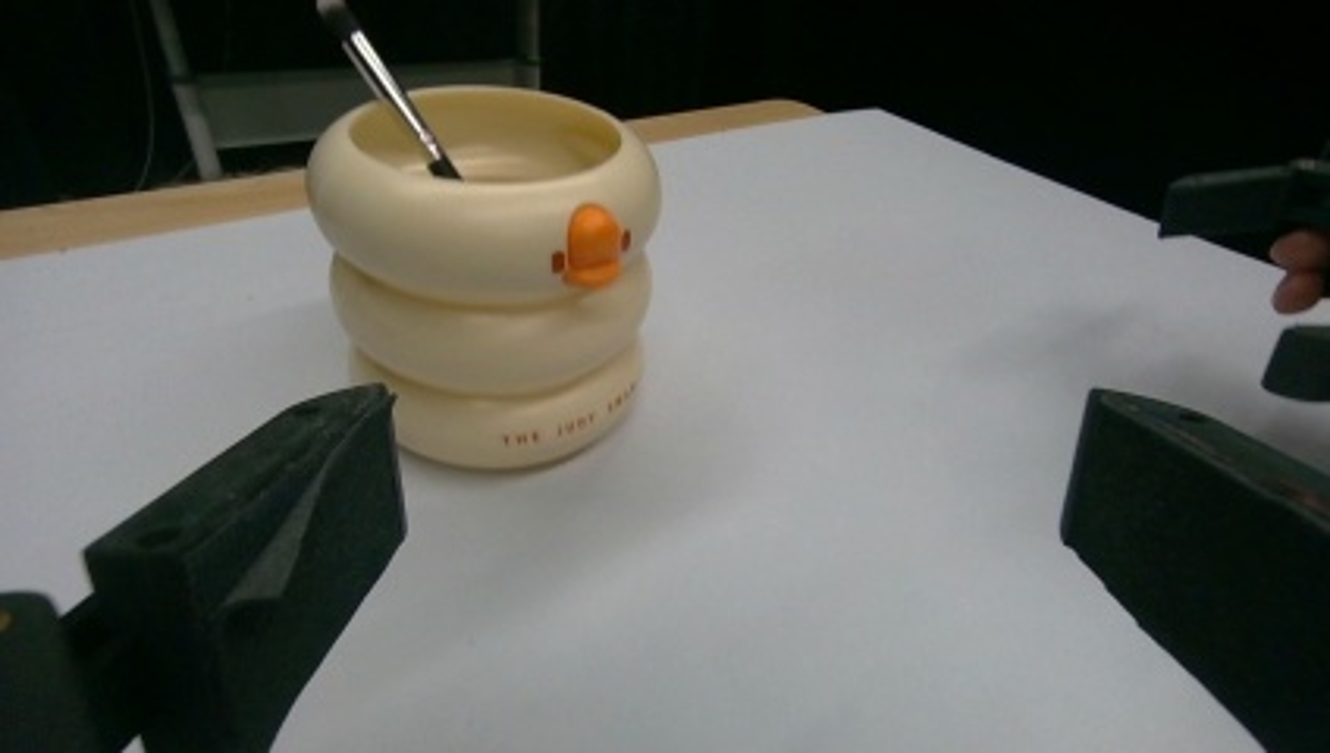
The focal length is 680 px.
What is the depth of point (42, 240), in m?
0.336
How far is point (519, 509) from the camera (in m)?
0.217
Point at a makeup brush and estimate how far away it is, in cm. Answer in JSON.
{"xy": [403, 108], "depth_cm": 19.6}
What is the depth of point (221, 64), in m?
1.319
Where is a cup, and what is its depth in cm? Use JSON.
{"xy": [490, 271], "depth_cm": 17.4}
